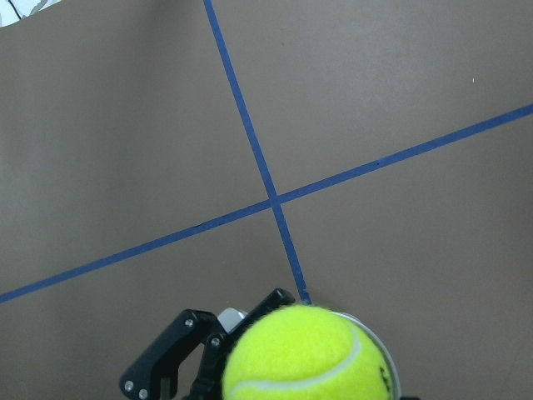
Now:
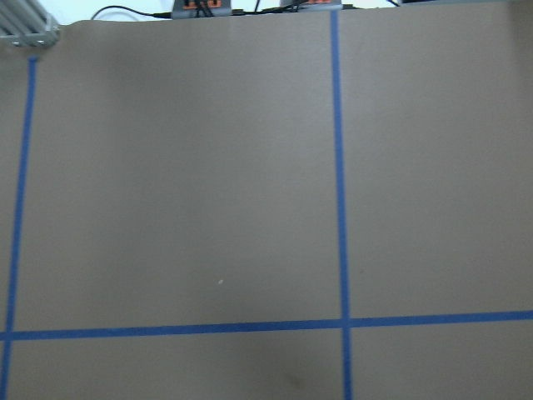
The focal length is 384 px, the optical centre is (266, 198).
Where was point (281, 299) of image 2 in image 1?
[521, 93]
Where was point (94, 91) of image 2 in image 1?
out of view
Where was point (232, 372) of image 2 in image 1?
[497, 179]
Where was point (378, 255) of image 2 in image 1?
out of view
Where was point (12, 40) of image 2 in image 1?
out of view
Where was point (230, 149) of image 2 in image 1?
out of view
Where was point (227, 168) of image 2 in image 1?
out of view
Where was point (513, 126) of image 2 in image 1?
out of view
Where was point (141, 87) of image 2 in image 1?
out of view
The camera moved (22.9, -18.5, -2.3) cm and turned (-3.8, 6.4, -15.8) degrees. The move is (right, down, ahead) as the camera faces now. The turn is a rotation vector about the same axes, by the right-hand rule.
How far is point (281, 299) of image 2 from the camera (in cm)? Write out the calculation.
In image 1: (521, 93)
Lens distortion: small
Corrected for the turn = (521, 93) rotated by (3.8, -6.4, 15.8) degrees = (487, 138)
Shift in x = 487 - 281 = 206 px
Pixels from centre = 487 - 266 = 221 px
Depth = (focal length * move right - pixels from centre * move ahead) / shift = (384 * 22.9 - 221 * (-2.3)) / 206 = (8793.6 - (-508.3)) / 206 = 9301.9 / 206 = 45.2 cm
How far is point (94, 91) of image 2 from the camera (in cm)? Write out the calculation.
In image 1: out of view, so can't triangulate
Estimated depth: about 50.9 cm
